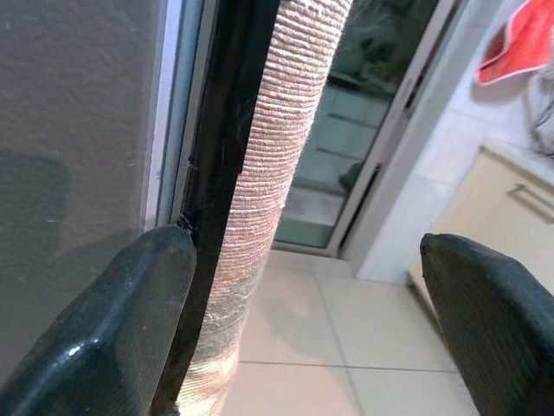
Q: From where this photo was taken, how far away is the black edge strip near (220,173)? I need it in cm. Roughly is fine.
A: Roughly 9 cm.
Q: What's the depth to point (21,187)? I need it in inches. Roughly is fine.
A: Roughly 4 in.
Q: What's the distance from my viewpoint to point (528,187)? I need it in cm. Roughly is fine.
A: Roughly 108 cm.
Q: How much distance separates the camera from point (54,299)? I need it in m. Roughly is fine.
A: Roughly 0.11 m.
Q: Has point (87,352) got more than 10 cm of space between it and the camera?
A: No.
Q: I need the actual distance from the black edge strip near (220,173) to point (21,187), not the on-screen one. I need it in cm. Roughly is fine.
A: Roughly 5 cm.
